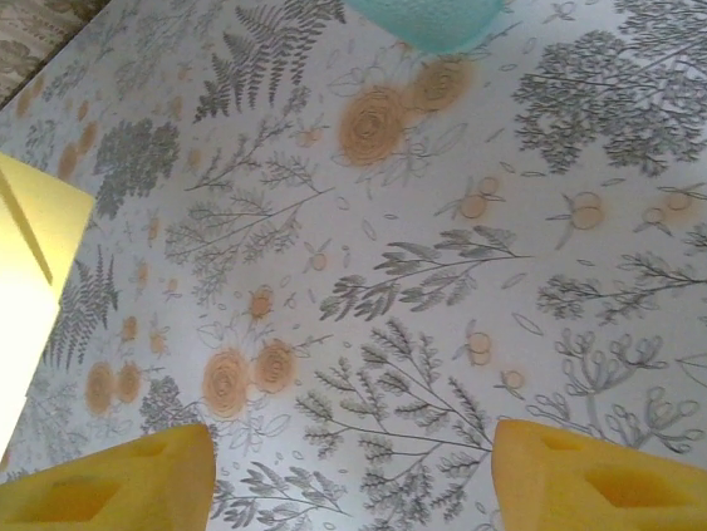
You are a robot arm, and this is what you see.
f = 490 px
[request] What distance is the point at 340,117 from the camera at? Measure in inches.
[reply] about 10.8 in
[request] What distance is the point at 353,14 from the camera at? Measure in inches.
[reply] about 11.2 in
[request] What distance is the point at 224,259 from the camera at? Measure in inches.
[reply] about 12.4 in
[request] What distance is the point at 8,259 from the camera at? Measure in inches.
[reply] about 7.7 in
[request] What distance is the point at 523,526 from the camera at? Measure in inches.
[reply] about 3.2 in
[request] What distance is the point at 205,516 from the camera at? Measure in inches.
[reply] about 3.5 in
